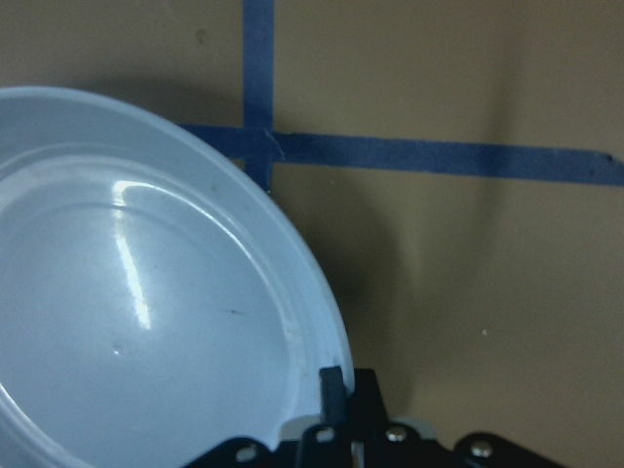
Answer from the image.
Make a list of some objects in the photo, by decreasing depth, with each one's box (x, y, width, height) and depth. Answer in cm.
blue tape: [245, 154, 28, 39]; 15.0 cm
blue tape: [243, 0, 31, 130]; 13.7 cm
blue tape: [184, 126, 440, 60]; 13.1 cm

